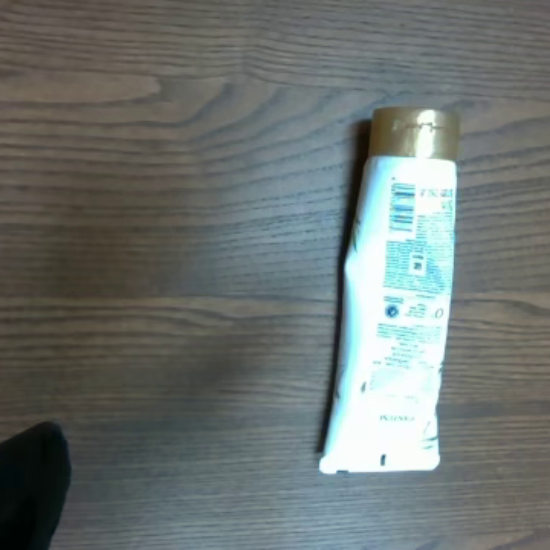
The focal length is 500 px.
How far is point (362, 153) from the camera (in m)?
0.292
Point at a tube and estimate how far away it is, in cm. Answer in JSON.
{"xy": [381, 440], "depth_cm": 28.6}
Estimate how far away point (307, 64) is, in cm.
28.3
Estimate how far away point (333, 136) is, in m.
0.289
